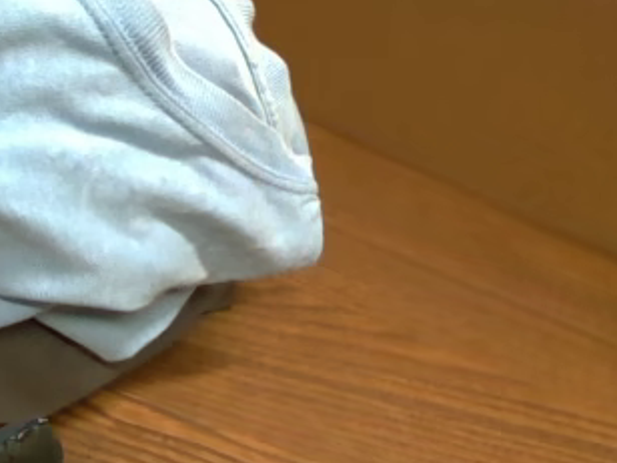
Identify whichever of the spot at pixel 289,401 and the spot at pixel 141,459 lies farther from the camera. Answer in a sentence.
That would be the spot at pixel 289,401.
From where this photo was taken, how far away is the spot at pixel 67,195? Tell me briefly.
21.0 cm from the camera.
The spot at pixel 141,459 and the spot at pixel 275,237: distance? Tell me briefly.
10.5 cm
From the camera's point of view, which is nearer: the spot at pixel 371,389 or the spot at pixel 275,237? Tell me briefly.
The spot at pixel 275,237, I think.
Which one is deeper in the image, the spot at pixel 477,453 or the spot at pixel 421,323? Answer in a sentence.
The more distant is the spot at pixel 421,323.
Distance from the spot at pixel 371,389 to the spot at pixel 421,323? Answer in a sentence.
It's about 8.2 cm.
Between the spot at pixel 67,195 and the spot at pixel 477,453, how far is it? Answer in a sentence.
That's roughly 25.3 cm.
